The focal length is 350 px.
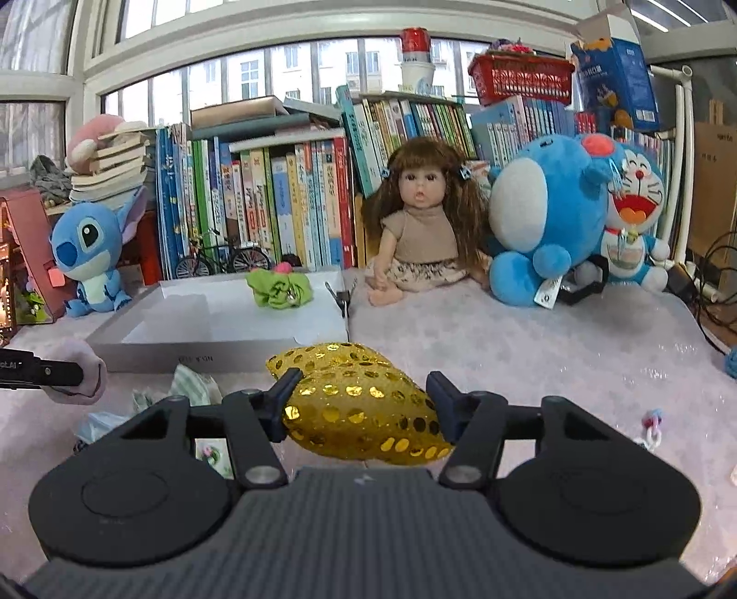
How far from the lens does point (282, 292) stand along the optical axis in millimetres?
423

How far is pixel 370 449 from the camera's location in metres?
0.127

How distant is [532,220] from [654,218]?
268 millimetres

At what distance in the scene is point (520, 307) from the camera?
1.356ft

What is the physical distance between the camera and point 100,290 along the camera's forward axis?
0.440 metres

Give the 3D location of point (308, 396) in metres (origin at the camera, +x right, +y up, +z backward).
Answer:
(-0.022, -0.040, -0.131)

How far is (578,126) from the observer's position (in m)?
0.524

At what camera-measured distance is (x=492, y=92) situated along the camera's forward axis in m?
0.546

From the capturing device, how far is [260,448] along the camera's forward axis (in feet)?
0.236

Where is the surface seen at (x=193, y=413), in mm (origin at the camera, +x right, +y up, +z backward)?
(-52, -36, -90)

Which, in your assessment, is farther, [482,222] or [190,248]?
[190,248]

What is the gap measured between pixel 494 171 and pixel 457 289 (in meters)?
0.215

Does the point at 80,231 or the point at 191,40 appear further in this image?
the point at 191,40

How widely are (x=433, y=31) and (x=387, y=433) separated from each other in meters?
0.815

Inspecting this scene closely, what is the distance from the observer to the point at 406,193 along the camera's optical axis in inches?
18.43

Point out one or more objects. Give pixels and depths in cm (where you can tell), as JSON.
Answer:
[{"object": "pink cloth", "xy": [552, 359], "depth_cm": 29.8}, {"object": "windows", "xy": [295, 69]}, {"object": "books", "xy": [285, 202], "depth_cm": 59.5}]

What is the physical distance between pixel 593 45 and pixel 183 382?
88.5cm

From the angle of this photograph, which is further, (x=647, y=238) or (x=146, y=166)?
(x=146, y=166)
